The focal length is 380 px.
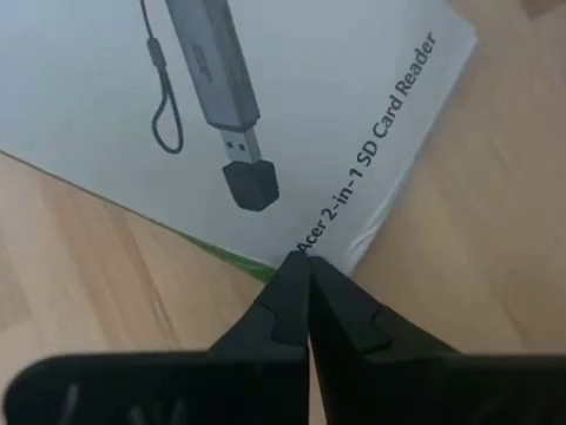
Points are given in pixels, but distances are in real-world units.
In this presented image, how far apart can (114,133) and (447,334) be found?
0.103 metres

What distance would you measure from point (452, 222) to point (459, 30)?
52 mm

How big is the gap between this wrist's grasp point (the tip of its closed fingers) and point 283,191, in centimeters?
2.6

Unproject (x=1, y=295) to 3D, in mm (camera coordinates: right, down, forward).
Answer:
(-97, 29, 130)

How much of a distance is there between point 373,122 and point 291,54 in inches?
1.08

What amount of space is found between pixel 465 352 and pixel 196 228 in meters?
0.081

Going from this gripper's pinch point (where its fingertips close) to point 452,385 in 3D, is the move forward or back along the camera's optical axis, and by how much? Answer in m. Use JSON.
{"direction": "back", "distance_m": 0.068}

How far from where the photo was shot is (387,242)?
4.28 inches

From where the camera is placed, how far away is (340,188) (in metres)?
0.103

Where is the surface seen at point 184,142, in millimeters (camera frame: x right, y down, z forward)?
(-25, -18, 98)

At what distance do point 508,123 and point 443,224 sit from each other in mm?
33

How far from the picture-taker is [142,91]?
0.313ft

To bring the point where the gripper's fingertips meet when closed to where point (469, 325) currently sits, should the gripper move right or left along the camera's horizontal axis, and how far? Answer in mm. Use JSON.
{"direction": "right", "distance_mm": 41}

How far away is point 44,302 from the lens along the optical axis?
0.417ft

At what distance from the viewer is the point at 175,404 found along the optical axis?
3.6 cm

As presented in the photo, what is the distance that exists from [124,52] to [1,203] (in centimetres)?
7.7

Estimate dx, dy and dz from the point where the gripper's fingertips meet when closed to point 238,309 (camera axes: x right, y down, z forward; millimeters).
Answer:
(-23, 11, 6)

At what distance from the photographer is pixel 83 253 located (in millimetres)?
125

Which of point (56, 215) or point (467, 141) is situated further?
point (56, 215)

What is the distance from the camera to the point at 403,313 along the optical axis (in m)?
0.108

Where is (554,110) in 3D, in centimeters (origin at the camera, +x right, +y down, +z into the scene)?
(7.3, -2.7, 10.2)

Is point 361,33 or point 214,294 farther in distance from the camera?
point 214,294

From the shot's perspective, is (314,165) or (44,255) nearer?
(314,165)

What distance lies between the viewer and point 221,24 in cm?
9.3

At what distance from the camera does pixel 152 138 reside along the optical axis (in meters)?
0.097
